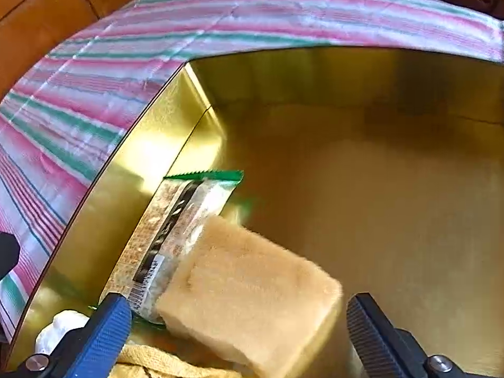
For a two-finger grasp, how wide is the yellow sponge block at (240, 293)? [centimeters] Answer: 7.1cm.
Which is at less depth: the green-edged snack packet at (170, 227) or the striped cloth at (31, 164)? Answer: The green-edged snack packet.
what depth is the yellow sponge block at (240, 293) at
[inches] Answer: 5.4in.
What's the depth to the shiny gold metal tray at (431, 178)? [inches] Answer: 6.8in.
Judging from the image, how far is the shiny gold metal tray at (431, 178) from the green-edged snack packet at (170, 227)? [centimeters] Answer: 15.9cm.
